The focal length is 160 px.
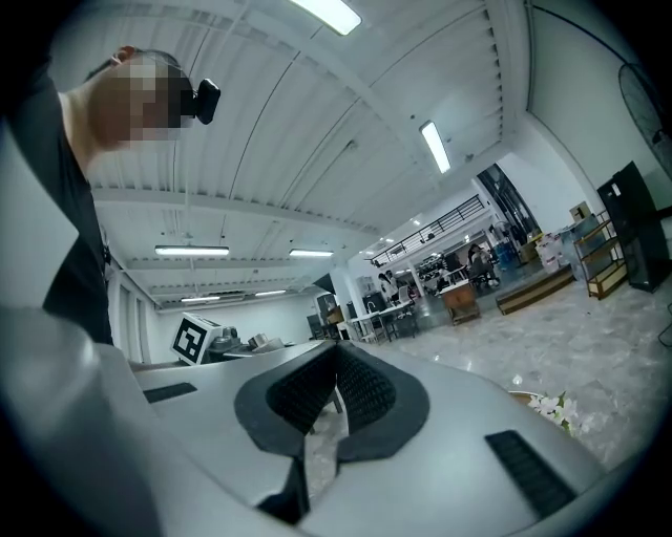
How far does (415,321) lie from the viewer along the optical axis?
3655 millimetres

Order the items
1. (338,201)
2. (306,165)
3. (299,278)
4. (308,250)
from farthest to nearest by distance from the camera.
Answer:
(299,278), (308,250), (338,201), (306,165)

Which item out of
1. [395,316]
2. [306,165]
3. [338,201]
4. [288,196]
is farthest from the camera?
[395,316]

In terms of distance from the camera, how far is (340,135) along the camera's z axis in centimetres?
158.1

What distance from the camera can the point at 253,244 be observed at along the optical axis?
3.156 m

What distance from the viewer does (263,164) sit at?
161.9cm

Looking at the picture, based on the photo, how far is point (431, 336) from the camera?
290.0 centimetres

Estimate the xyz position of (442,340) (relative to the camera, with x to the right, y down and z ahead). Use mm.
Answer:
(1929, 1382, 2414)

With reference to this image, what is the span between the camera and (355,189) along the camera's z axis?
2595 mm

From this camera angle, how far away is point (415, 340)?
3.063 metres

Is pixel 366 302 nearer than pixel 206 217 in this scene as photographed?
No

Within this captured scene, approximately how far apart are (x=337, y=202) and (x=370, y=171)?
0.818 meters

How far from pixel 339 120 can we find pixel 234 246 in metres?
2.942

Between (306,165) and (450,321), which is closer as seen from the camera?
(306,165)

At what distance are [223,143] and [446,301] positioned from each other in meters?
4.387

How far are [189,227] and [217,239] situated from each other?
614mm

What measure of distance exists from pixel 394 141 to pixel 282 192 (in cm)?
175.3

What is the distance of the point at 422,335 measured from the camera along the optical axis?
3204 millimetres

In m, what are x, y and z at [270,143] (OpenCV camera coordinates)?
(-0.718, -1.323, 1.410)

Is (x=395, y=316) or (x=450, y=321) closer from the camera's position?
(x=450, y=321)

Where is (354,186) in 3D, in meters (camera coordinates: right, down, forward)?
(0.304, -1.328, 2.520)

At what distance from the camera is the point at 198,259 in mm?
2891

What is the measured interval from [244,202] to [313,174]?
1.070 metres
